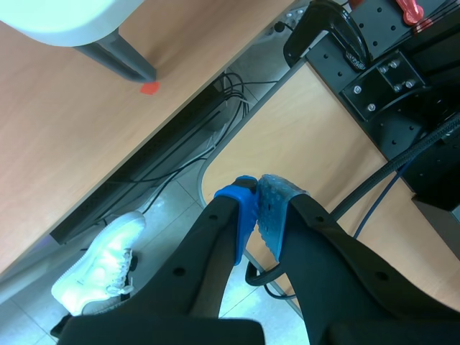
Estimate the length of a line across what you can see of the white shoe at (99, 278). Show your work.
Real span ≈ 23.9 cm
Edges: (70, 312), (138, 236)
Apparent span = √((138 − 70)² + (312 − 236)²) = 102 px
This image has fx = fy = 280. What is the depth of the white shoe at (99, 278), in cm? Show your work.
Distance = focal length × real span / apparent span = 280 × 23.9 / 102 = 65.6 cm
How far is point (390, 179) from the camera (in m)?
0.396
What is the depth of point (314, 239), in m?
0.086
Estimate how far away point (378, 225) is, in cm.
40.5
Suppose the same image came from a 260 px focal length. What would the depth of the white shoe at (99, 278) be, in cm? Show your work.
Distance = focal length × real span / apparent span = 260 × 23.9 / 102 = 60.9 cm
